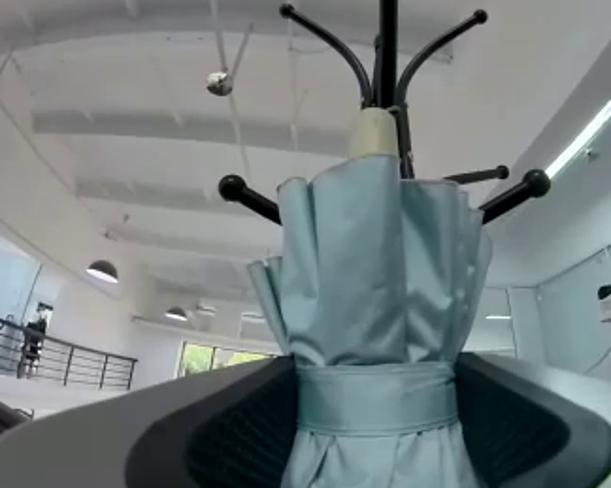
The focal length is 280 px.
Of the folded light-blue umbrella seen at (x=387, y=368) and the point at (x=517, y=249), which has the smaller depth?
The nearer to the camera, of the folded light-blue umbrella seen at (x=387, y=368) and the point at (x=517, y=249), is the folded light-blue umbrella seen at (x=387, y=368).
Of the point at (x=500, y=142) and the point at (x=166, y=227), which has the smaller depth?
The nearer to the camera, of the point at (x=500, y=142) and the point at (x=166, y=227), is the point at (x=500, y=142).
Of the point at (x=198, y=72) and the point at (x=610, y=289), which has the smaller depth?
The nearer to the camera, of the point at (x=198, y=72) and the point at (x=610, y=289), is the point at (x=610, y=289).
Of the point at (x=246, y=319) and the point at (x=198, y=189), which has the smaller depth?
The nearer to the camera, of the point at (x=246, y=319) and the point at (x=198, y=189), is the point at (x=198, y=189).
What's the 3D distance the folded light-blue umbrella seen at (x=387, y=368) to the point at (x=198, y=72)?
The distance of the folded light-blue umbrella seen at (x=387, y=368) from the point at (x=198, y=72) is about 10.3 feet.
